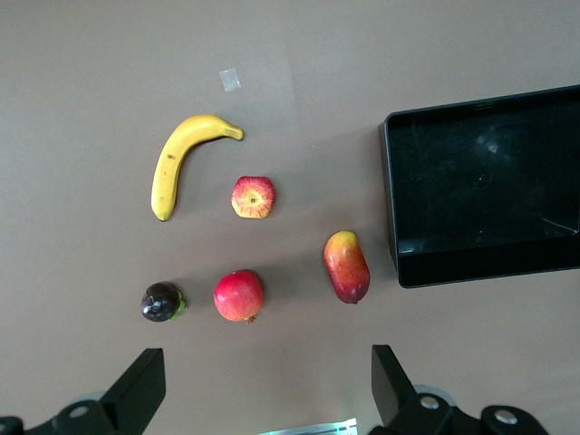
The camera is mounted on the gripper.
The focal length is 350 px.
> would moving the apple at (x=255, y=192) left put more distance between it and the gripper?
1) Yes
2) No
1
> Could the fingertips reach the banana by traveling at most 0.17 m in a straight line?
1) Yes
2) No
2
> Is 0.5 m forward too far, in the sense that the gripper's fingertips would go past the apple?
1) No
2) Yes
2
